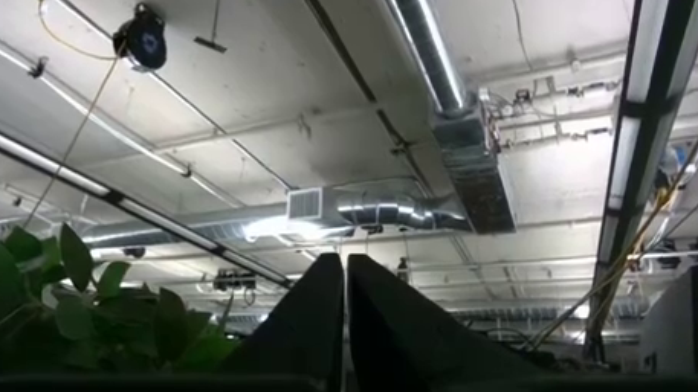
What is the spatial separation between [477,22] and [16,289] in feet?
8.327

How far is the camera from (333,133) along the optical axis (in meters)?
3.331

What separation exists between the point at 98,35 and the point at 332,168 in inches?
72.05

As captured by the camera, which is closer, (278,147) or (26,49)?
(26,49)

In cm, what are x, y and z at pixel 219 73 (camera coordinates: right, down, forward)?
(-75.6, -70.7, 279.8)

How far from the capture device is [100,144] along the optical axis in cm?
341.6

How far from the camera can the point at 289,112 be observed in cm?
312.3

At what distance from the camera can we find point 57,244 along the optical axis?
0.239 meters

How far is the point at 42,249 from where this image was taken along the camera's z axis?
23.3 cm

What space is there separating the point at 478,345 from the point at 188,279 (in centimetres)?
571.0

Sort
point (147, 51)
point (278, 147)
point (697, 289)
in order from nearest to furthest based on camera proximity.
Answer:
point (697, 289)
point (147, 51)
point (278, 147)

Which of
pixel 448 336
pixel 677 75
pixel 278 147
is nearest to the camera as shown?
pixel 448 336

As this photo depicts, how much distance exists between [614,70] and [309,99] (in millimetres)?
1668

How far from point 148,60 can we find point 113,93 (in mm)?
663

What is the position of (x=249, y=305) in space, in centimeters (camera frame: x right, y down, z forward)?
(-111.1, 122.0, 542.9)

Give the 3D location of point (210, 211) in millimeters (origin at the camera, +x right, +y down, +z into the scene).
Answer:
(-1259, 139, 4368)

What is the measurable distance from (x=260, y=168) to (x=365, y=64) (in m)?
1.345

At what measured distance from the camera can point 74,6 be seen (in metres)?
2.336

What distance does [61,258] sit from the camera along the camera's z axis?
0.777 ft

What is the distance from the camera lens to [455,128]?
2826 millimetres

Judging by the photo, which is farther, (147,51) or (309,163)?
(309,163)

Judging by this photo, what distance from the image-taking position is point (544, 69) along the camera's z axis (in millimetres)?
2742

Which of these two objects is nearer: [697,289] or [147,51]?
[697,289]
